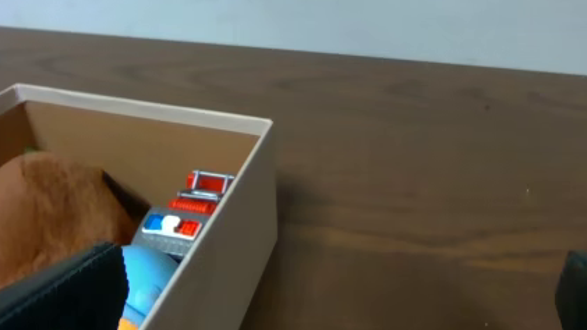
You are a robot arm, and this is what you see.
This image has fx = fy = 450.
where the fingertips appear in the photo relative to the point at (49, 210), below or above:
below
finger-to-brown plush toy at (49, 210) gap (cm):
20
